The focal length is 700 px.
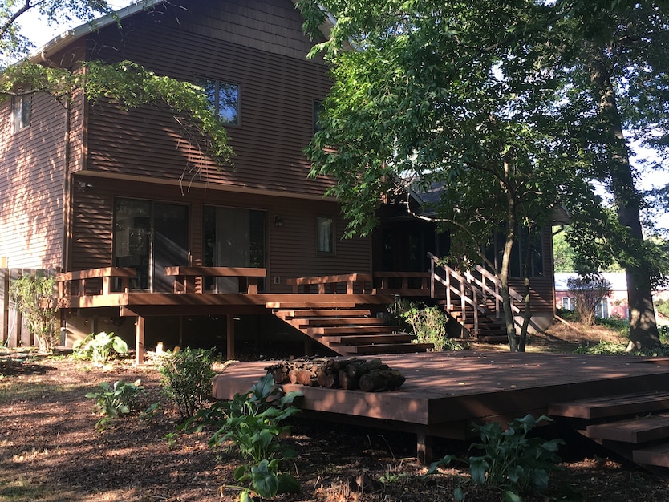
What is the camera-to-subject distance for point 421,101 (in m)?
9.65

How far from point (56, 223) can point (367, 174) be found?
623 centimetres

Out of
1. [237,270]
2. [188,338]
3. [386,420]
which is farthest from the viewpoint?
[188,338]

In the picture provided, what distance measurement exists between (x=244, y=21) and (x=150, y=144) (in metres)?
3.93

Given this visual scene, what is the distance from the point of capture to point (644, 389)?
6.54 metres

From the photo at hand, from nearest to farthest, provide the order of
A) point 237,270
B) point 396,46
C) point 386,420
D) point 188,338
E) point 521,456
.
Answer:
point 521,456, point 386,420, point 396,46, point 237,270, point 188,338

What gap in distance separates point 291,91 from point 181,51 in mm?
2852

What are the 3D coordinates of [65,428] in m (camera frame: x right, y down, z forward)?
(-2.58, 1.70, 6.80)

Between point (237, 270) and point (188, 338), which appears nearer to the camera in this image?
point (237, 270)

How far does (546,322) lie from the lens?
2150 centimetres

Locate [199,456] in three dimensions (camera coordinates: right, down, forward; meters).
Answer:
(-1.09, 1.65, 5.73)

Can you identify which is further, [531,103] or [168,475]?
[531,103]

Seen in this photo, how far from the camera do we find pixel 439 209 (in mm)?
11698

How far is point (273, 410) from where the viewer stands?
512 cm

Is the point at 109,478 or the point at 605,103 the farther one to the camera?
the point at 605,103

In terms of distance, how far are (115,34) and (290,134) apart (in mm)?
4423

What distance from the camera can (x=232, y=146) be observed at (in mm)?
15071

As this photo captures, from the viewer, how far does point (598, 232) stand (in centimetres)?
1164

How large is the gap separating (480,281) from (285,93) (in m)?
6.68

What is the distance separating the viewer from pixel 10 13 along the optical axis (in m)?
11.2

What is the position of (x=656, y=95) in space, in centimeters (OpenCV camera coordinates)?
(740, -359, 1593)

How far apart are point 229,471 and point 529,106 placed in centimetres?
751

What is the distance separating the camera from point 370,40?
12.8 meters
